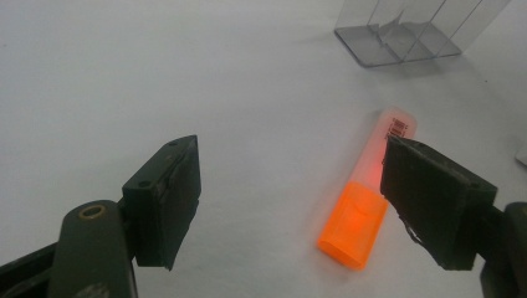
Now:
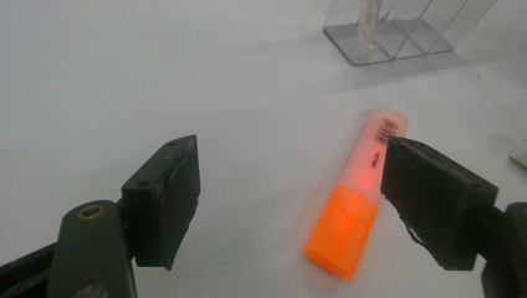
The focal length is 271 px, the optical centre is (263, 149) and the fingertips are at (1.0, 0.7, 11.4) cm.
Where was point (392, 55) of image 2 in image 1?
[401, 57]
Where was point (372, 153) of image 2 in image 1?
[382, 151]
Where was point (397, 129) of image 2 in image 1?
[406, 129]
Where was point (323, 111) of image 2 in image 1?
[334, 110]
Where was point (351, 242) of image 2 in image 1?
[362, 234]
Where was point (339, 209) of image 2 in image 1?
[350, 203]
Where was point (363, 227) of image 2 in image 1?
[374, 220]
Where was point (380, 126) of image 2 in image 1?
[390, 125]
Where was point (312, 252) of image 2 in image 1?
[325, 243]
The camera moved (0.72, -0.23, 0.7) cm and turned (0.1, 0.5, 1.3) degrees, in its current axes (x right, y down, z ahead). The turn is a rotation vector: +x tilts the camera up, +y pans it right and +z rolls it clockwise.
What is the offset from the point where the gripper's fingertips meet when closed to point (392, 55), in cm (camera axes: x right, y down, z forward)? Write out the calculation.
In image 1: (401, 57)
Lens distortion: small
Corrected for the turn = (401, 57) rotated by (-0.1, -0.5, -1.3) degrees = (396, 55)
Shift in x = 396 - 392 = 4 px, too small to triangulate
Depth ≈ 23.4 cm
Right of the camera = (x - centre x) · depth / focal length = (392 - 263) · 23.4 / 271 = 11.1 cm
Down from the camera = (y - centre y) · depth / focal length = (55 - 149) · 23.4 / 271 = -8.1 cm
Offset = (right, down, depth) - fingertips = (11.1, -8.1, 23.4) - (1.0, 0.7, 11.4) = (10.1, -8.8, 12.0) cm
If I closed now, would that point be between the fingertips? no
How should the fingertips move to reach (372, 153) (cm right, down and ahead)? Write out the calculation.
In image 1: (382, 151)
Lens distortion: small
Corrected for the turn = (382, 151) rotated by (-0.1, -0.5, -1.3) degrees = (379, 149)
Shift in x = 379 - 372 = 7 px, too small to triangulate
Depth ≈ 15.7 cm
Right of the camera = (x - centre x) · depth / focal length = (372 - 263) · 15.7 / 271 = 6.3 cm
Down from the camera = (y - centre y) · depth / focal length = (153 - 149) · 15.7 / 271 = 0.2 cm
Offset = (right, down, depth) - fingertips = (6.3, 0.2, 15.7) - (1.0, 0.7, 11.4) = (5.3, -0.5, 4.3) cm
If I closed now, would that point be between the fingertips? no
